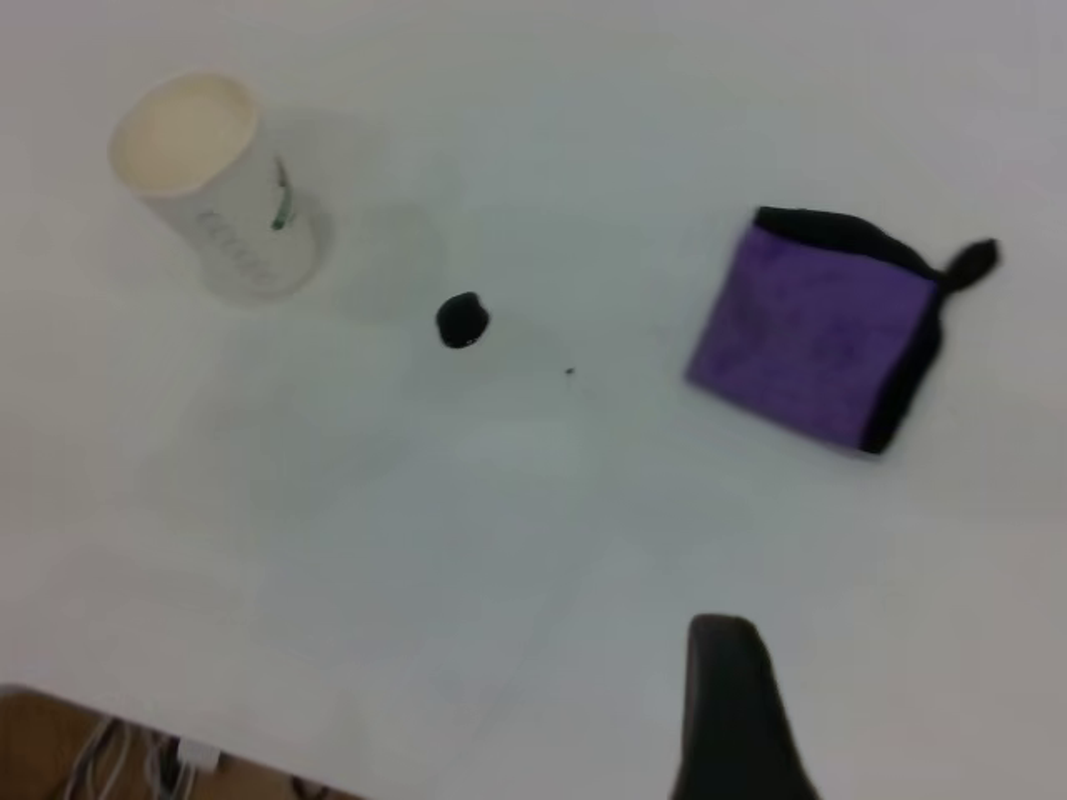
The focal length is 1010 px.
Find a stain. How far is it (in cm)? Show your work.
Position in the image: (462, 320)
Edge pixels: (438, 333), (486, 309)
Apparent size = √((486 - 438)² + (333 - 309)²) = 54 px
Actual size ≈ 3.1 cm
Distance = focal length × actual size / apparent size = 1010 × 3.1 / 54 = 58.0 cm
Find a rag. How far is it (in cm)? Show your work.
Position in the image: (819, 334)
Edge pixels: (728, 267), (938, 354)
Apparent size = √((938 - 728)² + (354 - 267)²) = 227 px
Actual size ≈ 11.9 cm
Distance = focal length × actual size / apparent size = 1010 × 11.9 / 227 = 52.9 cm
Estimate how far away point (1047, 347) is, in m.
0.518
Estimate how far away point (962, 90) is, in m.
0.599
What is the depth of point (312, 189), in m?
0.664
